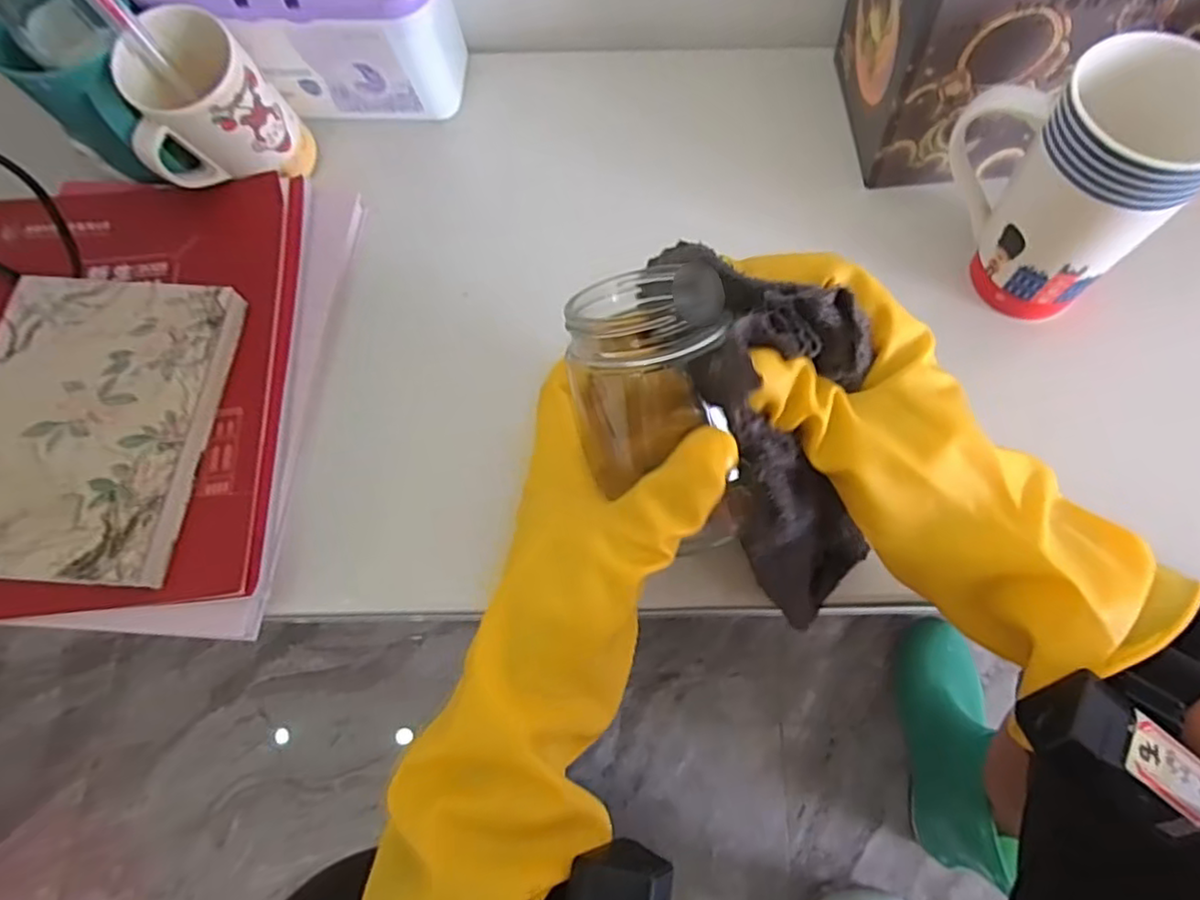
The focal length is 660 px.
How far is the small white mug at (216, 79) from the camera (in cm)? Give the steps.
Endpoints: (153, 7), (290, 177)
Real span: about 13.9 cm
Span in pixels = sqrt((290 - 153)^2 + (177 - 7)^2) = 218 px
Depth = focal length * real span / span in pixels = 660 * 13.9 / 218 = 42.1 cm
